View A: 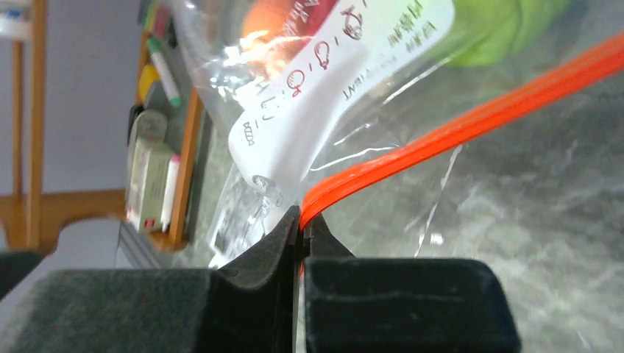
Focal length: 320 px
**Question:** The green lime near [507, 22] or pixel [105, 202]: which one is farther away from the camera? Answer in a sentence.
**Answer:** Ranking the green lime near [507, 22] and pixel [105, 202] by depth, the farther comes out as pixel [105, 202].

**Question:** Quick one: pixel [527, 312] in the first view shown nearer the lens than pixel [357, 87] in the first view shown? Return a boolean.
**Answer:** False

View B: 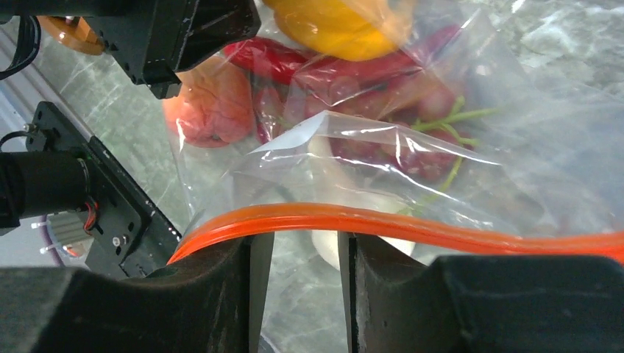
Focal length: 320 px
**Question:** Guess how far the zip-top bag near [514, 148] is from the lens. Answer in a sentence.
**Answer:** From where the picture was taken, the zip-top bag near [514, 148] is about 184 mm away.

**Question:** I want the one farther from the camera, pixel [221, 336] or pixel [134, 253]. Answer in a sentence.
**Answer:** For pixel [221, 336] versus pixel [134, 253], the deeper object is pixel [134, 253].

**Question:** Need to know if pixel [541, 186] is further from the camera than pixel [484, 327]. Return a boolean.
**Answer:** True

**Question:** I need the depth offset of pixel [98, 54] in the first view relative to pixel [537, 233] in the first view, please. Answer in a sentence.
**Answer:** Relative to the camera, pixel [98, 54] in the first view is deeper than pixel [537, 233] in the first view by 295 mm.

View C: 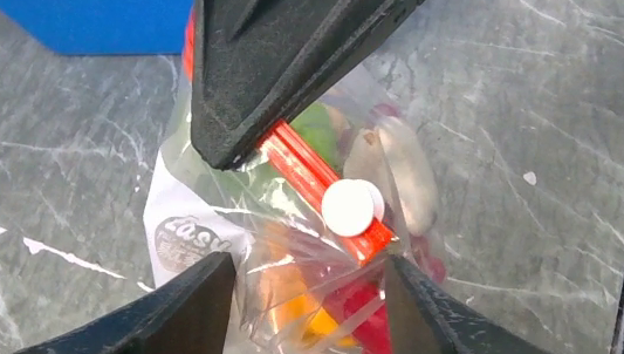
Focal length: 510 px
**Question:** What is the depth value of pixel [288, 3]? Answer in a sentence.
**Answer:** Pixel [288, 3] appears at a camera distance of 141 mm.

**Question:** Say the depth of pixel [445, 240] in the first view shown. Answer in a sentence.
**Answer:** Looking through the camera, pixel [445, 240] in the first view shown is about 206 mm away.

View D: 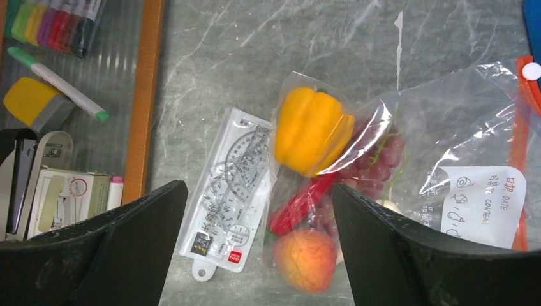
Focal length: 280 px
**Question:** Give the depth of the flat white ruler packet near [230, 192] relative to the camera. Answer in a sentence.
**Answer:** The flat white ruler packet near [230, 192] lies at roughly 315 mm from the camera.

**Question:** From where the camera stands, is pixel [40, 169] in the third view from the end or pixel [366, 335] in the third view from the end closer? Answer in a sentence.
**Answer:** In the depth comparison of pixel [40, 169] in the third view from the end and pixel [366, 335] in the third view from the end, the closer one is pixel [366, 335] in the third view from the end.

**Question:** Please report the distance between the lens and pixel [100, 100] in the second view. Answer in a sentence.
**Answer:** The estimated depth of pixel [100, 100] in the second view from the camera is 326 mm.

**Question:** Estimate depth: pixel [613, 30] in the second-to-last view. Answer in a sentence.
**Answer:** The distance from the camera to pixel [613, 30] in the second-to-last view comes out to 412 mm.

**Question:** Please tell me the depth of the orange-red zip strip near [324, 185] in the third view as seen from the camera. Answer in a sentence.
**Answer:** In camera coordinates, the orange-red zip strip near [324, 185] in the third view has a depth of 144 mm.

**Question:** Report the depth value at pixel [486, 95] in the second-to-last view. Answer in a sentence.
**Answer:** The photo places pixel [486, 95] in the second-to-last view at a depth of 402 mm.

